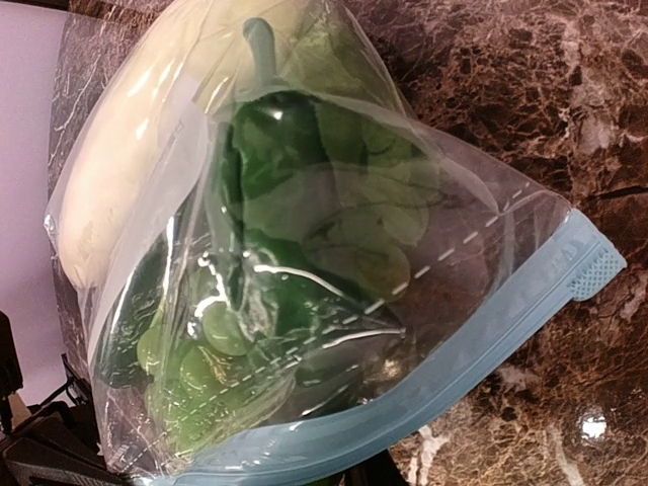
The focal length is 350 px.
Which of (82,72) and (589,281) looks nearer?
(589,281)

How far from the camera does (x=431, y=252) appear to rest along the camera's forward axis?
92 millimetres

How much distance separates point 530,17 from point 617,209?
0.066 meters

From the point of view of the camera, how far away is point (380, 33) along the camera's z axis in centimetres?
11.3

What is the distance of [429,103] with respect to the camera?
0.107 m

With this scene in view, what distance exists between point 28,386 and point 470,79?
2.476 ft

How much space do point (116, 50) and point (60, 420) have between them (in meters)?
0.317

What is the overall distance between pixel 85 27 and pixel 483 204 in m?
0.535

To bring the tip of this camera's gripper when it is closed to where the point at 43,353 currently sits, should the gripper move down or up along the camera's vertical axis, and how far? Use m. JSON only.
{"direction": "down", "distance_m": 0.153}

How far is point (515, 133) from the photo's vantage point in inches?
3.57

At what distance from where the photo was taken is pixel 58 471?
0.366 ft

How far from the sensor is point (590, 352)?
0.263 ft

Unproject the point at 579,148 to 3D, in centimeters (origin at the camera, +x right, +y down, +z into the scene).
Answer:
(7.8, -2.8, 7.9)

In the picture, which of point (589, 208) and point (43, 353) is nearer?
point (589, 208)

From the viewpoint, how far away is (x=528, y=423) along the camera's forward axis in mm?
92

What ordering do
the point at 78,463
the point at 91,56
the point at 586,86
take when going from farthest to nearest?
1. the point at 91,56
2. the point at 78,463
3. the point at 586,86

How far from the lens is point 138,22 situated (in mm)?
235

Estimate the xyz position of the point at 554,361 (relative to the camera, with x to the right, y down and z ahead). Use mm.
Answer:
(76, 38, 88)

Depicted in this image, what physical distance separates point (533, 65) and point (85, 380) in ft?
1.967

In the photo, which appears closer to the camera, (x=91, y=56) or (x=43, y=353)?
(x=91, y=56)

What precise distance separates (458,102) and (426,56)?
0.021 metres

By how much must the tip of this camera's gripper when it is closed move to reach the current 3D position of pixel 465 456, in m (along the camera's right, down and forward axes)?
(0.057, 0.029, 0.012)

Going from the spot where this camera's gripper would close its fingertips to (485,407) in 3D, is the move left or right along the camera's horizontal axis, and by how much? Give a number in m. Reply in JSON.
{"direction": "right", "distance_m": 0.059}

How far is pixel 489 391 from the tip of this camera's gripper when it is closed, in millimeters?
60

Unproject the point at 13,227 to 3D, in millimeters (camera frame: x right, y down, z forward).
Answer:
(-533, -29, 453)

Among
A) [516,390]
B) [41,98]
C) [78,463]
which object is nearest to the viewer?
[516,390]

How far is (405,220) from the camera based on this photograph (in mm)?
91
